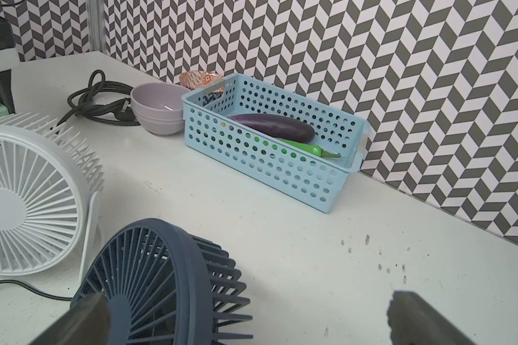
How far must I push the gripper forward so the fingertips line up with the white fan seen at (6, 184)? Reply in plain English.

The along-axis distance from the fingertips to the white fan seen at (6, 184) works out to 135 mm.

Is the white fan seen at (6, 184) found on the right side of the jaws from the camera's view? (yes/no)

No

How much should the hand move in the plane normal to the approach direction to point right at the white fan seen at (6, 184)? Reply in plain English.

The in-plane displacement from the gripper axis to the white fan seen at (6, 184) amounts to 189 mm left and 56 mm down.

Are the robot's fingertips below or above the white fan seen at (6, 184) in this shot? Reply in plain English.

The robot's fingertips appear below the white fan seen at (6, 184) in the shot.

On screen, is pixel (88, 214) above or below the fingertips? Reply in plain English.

Pixel (88, 214) appears above the fingertips in the image.

